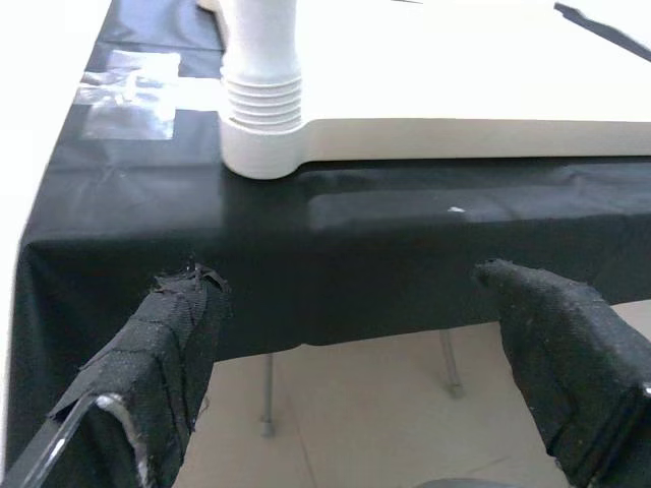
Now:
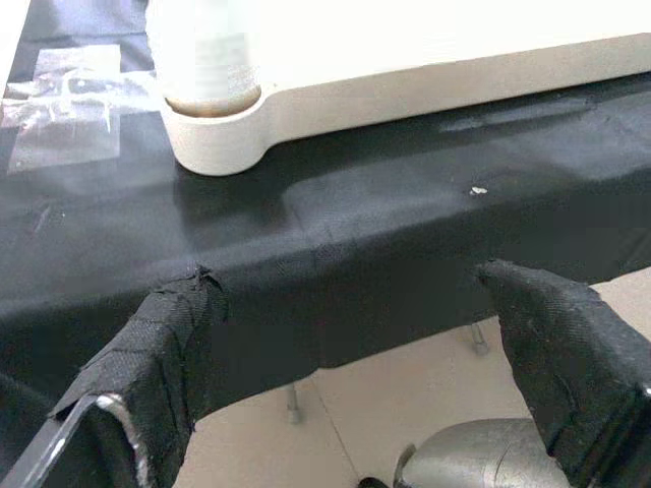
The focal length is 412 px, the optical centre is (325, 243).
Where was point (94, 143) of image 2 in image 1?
[150, 127]
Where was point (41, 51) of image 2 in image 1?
[113, 51]
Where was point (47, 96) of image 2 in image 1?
[115, 85]
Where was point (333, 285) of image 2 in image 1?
[328, 271]
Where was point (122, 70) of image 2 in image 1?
[179, 75]
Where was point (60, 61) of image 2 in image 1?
[128, 61]
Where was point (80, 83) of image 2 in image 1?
[143, 80]
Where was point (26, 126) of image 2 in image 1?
[97, 106]
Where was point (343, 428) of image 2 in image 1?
[307, 447]
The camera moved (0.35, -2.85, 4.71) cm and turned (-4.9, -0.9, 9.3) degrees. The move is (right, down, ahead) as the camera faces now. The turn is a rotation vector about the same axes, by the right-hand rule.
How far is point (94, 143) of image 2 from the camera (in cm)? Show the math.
Same point in image 1: (150, 127)
Lens distortion: small
With the camera's turn undone = (150, 127) rotated by (4.9, 0.9, -9.3) degrees = (134, 119)
Disparity in x = 134 - 94 = 40 px
Pixels from centre = 134 - 325 = -191 px
Depth = (focal length * move right - pixels from centre * move ahead) / disparity = (412 * 0.35 - (-191) * 4.71) / 40 = (144.2 - (-899.61)) / 40 = 1043.81 / 40 = 26.1 cm
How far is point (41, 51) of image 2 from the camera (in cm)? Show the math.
Same point in image 1: (113, 51)
Lens distortion: small
With the camera's turn undone = (113, 51) rotated by (4.9, 0.9, -9.3) degrees = (81, 47)
Disparity in x = 81 - 41 = 40 px
Pixels from centre = 81 - 325 = -244 px
Depth = (focal length * move right - pixels from centre * move ahead) / disparity = (412 * 0.35 - (-244) * 4.71) / 40 = (144.2 - (-1149.24)) / 40 = 1293.44 / 40 = 32.3 cm
